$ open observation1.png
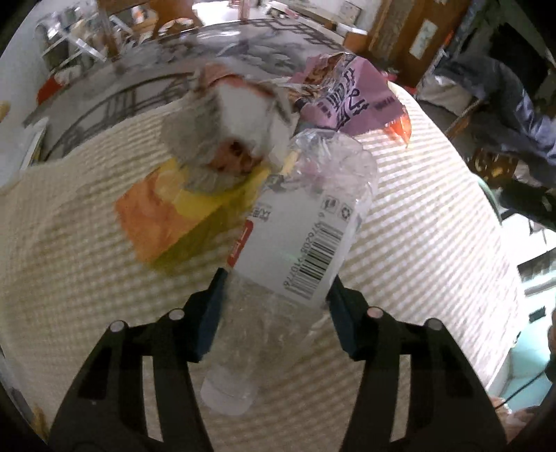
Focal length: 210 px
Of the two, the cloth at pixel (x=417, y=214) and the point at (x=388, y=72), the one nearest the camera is the cloth at pixel (x=417, y=214).
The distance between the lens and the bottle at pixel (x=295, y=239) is 9.6 centimetres.
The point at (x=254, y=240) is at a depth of 9.8 centimetres.
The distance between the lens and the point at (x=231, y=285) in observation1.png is 9.5 centimetres.
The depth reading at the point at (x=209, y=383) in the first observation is 10.2 centimetres.
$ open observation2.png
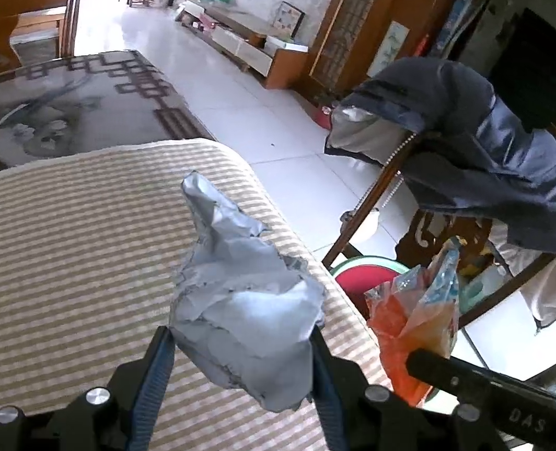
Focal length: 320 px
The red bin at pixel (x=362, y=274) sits 49.5 centimetres from the camera.
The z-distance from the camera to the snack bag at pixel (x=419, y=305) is 17.9 centimetres.
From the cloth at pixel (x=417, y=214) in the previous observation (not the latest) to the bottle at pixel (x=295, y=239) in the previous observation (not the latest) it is 16.1 centimetres.
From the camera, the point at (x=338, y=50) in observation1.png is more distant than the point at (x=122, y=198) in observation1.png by 21.8 centimetres.
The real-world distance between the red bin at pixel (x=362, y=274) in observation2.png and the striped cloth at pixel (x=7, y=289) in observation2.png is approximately 46.9 centimetres.
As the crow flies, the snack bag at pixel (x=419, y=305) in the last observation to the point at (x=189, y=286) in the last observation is 14.1 centimetres.
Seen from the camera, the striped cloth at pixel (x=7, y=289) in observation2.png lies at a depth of 19.4 centimetres.
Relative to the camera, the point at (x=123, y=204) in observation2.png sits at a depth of 29.6 centimetres.
